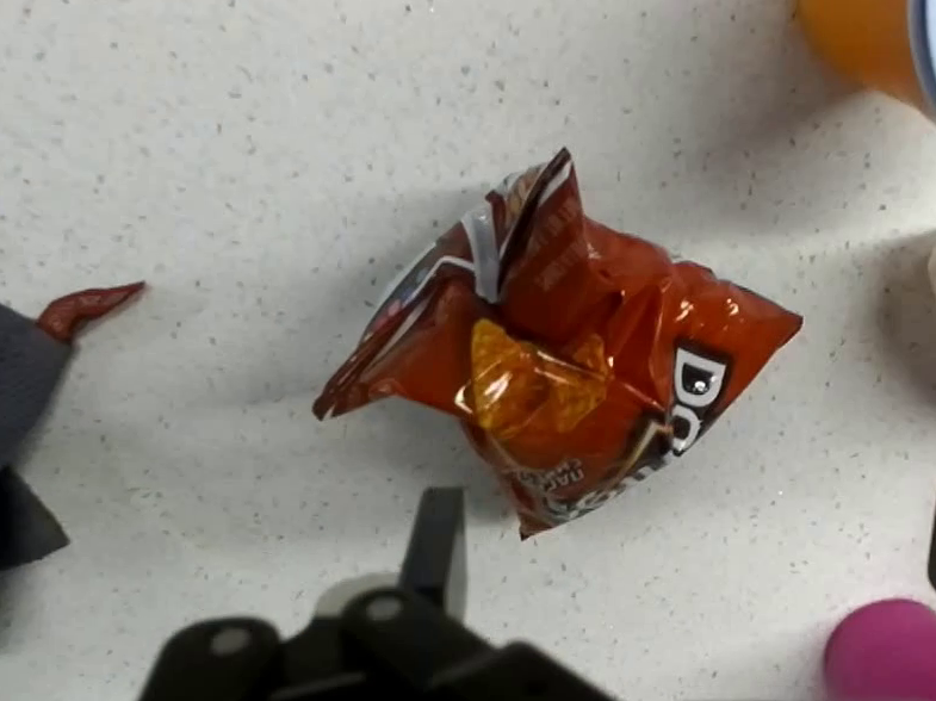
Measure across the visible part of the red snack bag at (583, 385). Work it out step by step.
True size ~ 10.2 cm
Edge pixels: (414, 264), (682, 455)
Apparent size = sqrt((682 - 414)**2 + (455 - 264)**2) = 329 px
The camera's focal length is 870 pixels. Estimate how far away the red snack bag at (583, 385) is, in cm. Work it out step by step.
Depth = focal length * true size / apparent size = 870 * 10.2 / 329 = 27.0 cm
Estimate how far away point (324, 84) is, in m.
0.285
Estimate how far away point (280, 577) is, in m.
0.364
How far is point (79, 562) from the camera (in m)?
0.354
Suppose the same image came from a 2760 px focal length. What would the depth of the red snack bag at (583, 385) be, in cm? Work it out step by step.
Depth = focal length * true size / apparent size = 2760 * 10.2 / 329 = 85.6 cm
